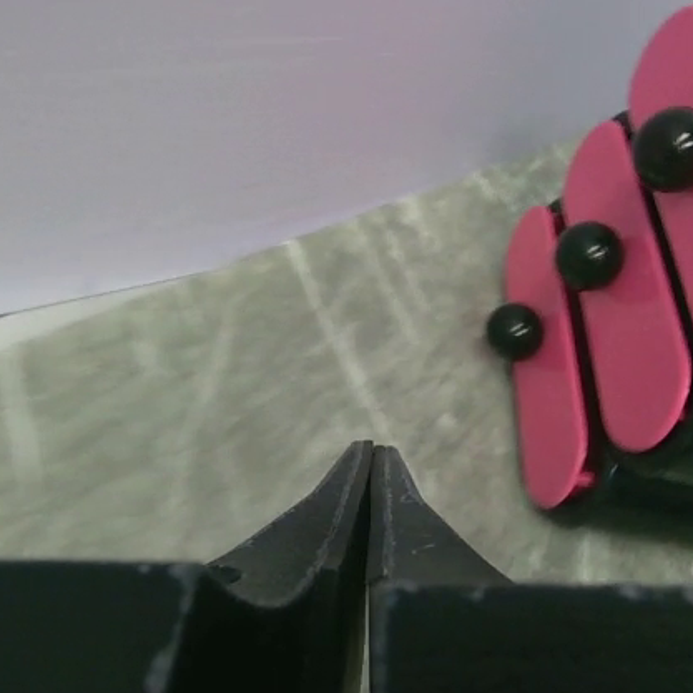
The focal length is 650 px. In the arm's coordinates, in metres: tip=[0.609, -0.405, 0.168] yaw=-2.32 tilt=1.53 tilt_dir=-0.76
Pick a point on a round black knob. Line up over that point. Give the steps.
Round black knob: at (673, 147)
Where the gripper would land: (272, 621)
Offset right in the image ≈ 0.097 m
Offset up in the image ≈ 0.130 m
Image right, in the arm's axes = (cos(yaw), sin(yaw)) = (cos(-2.32), sin(-2.32)) = (-0.681, -0.732)
Image up, in the arm's axes = (-sin(yaw), cos(yaw)) = (0.732, -0.681)
Move = offset right · image right + offset up · image up = 0.097 · (-0.681, -0.732) + 0.130 · (0.732, -0.681) = (0.029, -0.160) m
Target = tip + move = (0.609, -0.405) + (0.029, -0.160) = (0.638, -0.565) m
Length of the move = √(0.029² + (-0.160)²) = 0.163 m
Lined up to begin with (within 0.02 m)? 0.163 ≥ 0.02, so no
